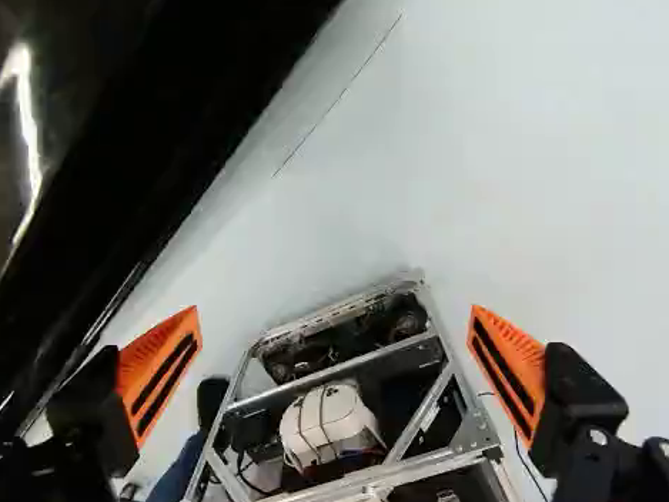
1. How far is the spot at pixel [257, 305] from me, looking through this camera in metres? Answer in JSON.
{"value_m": 0.998}
2. Judging from the image, how far is the spot at pixel [257, 305] from the spot at pixel [425, 86] in metres? Answer in JSON.
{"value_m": 0.727}
3. At what distance from the camera does the spot at pixel [425, 86] appear in metres? Answer in JSON.
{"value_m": 0.754}
